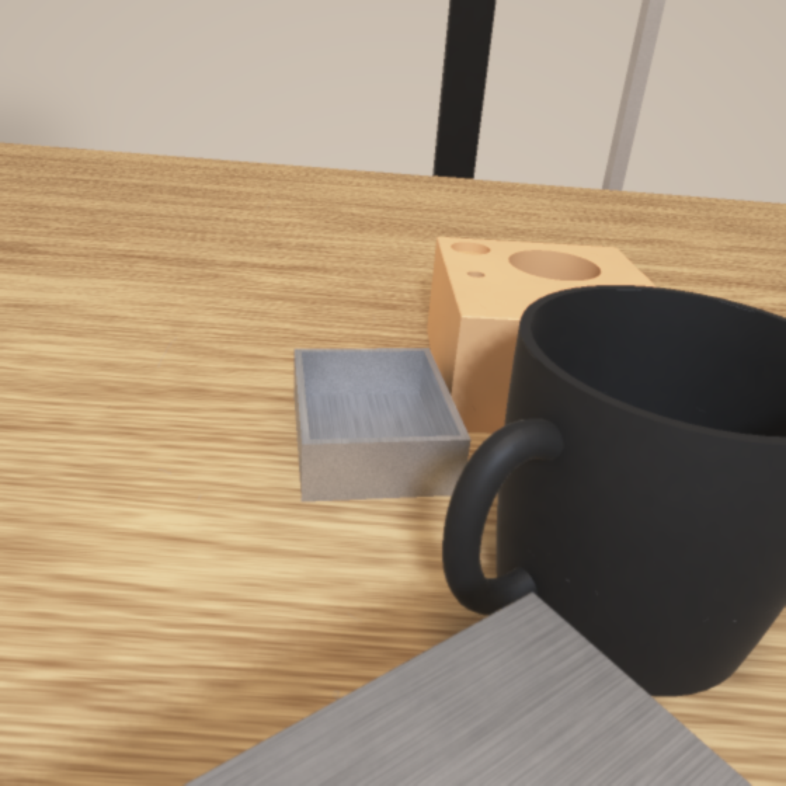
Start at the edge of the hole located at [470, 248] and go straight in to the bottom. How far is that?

~0.5 centimetres

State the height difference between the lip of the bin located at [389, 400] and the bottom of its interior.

~2.3 centimetres

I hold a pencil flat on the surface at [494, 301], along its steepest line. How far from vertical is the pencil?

~90°

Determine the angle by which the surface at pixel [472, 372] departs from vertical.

~0°

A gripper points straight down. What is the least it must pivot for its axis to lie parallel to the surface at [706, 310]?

~0°

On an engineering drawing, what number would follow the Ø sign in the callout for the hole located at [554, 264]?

~4.6 centimetres

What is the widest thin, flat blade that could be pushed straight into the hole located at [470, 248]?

~2.1 centimetres

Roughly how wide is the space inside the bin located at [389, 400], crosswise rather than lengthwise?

~5.6 centimetres

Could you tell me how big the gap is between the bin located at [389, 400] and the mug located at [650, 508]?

~2.3 centimetres

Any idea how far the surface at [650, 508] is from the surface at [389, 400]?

~17.7 centimetres

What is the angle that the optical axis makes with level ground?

~29°

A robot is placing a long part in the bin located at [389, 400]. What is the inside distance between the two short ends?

~7.1 centimetres

